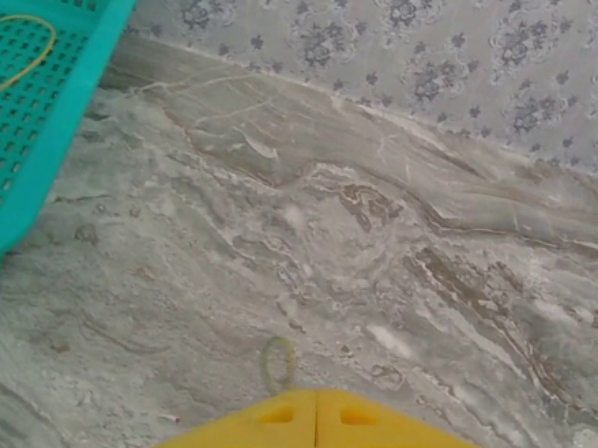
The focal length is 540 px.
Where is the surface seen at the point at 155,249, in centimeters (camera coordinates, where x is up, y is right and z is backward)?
(-1.6, -8.9, -33.3)

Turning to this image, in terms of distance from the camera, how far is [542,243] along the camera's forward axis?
465 mm

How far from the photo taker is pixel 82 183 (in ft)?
1.138

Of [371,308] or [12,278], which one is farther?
[371,308]

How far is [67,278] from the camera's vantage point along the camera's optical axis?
0.989 ft

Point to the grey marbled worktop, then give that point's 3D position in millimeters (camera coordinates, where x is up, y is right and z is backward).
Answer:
[478,245], at (-18, 148, -436)

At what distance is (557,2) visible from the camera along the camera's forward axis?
17.95 inches

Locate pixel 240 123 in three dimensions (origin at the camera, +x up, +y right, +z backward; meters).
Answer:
(0.082, -0.048, -0.436)

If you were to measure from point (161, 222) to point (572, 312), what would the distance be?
323mm

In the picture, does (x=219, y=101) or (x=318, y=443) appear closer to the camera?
(x=318, y=443)

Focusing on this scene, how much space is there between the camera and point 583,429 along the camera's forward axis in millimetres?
350

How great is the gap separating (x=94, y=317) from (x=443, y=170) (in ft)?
1.068

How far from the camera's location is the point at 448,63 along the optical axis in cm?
50.4

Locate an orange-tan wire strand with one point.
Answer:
(26, 23)

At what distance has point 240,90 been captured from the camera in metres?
0.464

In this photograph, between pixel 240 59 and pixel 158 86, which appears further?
pixel 240 59

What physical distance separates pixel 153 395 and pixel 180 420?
1.9cm

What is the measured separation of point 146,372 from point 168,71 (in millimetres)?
267

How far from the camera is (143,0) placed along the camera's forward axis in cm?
46.7
